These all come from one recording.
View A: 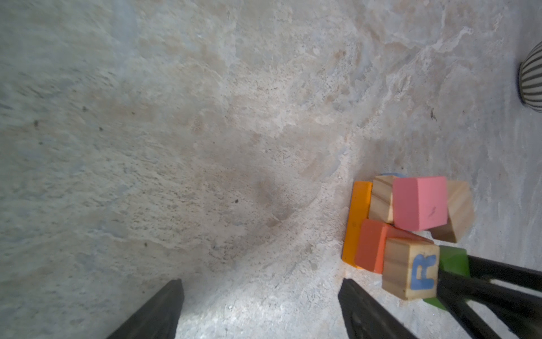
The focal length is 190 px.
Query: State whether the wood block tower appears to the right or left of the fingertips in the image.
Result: Right
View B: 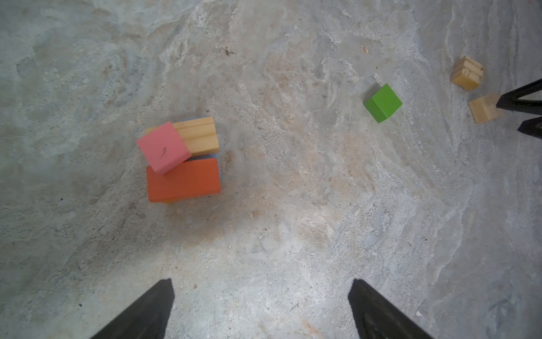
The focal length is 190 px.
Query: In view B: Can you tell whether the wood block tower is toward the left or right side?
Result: Left
